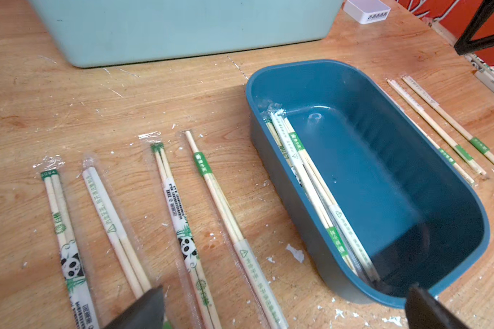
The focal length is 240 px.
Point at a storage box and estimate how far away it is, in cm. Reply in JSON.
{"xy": [123, 7], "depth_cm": 25.5}
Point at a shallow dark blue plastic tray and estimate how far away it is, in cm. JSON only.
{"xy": [414, 211], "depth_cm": 27.4}
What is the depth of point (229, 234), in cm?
21.8
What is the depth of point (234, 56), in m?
0.369
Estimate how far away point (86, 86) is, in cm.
27.9
